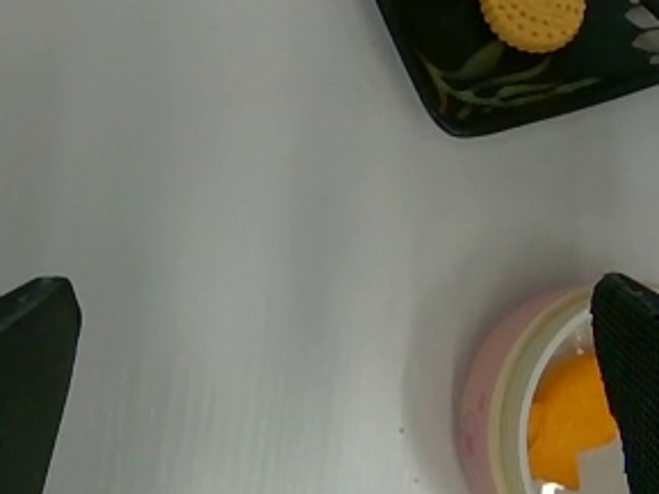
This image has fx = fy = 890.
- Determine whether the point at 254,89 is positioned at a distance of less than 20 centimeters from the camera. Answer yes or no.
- no
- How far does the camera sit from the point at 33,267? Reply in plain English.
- About 33.4 centimeters.
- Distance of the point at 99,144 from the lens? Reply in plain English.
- Close to 34.2 centimeters.
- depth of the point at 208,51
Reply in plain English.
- Looks like 35.4 centimeters.
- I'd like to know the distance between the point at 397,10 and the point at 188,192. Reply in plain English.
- I get 11.0 centimeters.
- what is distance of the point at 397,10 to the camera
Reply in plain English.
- The camera is 35.0 centimeters from the point at 397,10.
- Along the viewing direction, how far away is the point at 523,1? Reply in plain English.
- Maybe 36.7 centimeters.
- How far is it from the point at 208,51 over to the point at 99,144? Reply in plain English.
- Somewhere around 5.8 centimeters.
